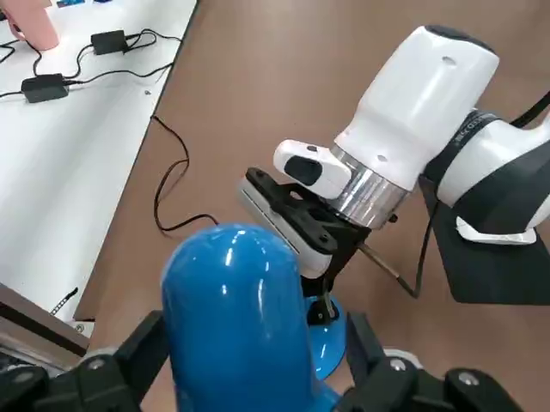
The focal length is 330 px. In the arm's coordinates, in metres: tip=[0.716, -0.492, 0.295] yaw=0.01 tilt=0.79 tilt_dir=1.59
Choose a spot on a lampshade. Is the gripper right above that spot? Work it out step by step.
Lampshade: pixel (233, 318)
Spot straight below the gripper: (258, 318)
Gap right in the picture ≈ -0.007 m
Gap up in the picture ≈ -0.012 m
Picture right, in the arm's axes = (cos(yaw), sin(yaw)) = (cos(0.01), sin(0.01)) = (1.000, 0.010)
Picture up, in the arm's axes = (-sin(yaw), cos(yaw)) = (-0.010, 1.000)
Move = gap right × picture right + gap up × picture up = -0.007 × (1.000, 0.010) + (-0.012) × (-0.010, 1.000) = (-0.007, -0.012) m
New position = tip + move = (0.716, -0.492) + (-0.007, -0.012) = (0.709, -0.504) m
Length of the move = √((-0.007)² + (-0.012)²) = 0.014 m
Lined up (within 0.02 m)? 0.014 < 0.02, so yes
